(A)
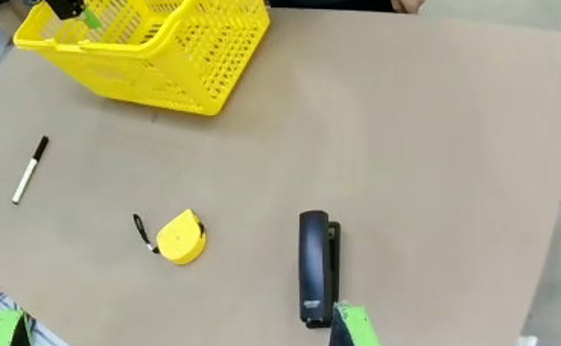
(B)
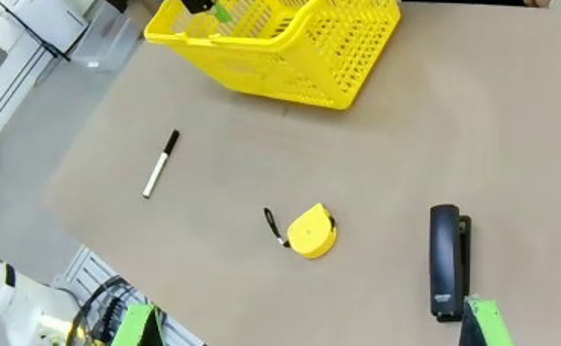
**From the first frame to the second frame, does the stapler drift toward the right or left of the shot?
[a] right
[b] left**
a

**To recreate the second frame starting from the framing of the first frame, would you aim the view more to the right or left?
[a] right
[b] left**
b

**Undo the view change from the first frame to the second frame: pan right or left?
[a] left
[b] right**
b

